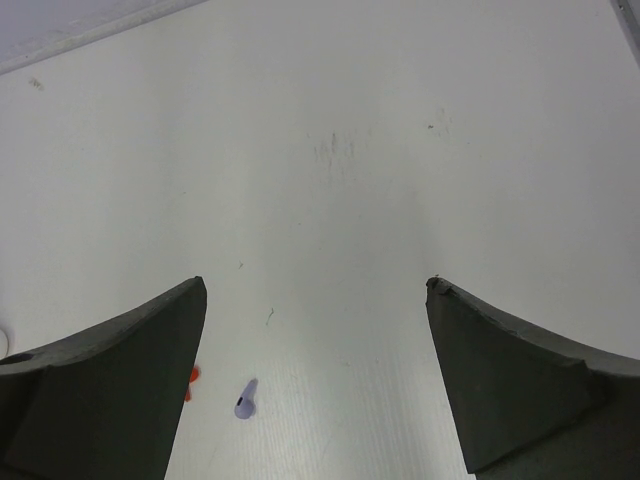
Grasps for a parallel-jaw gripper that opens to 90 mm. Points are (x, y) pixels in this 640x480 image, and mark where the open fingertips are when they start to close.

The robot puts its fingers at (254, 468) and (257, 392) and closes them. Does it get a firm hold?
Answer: No

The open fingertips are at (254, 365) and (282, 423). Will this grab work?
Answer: No

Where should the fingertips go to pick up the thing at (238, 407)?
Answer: [[229, 402], [263, 411]]

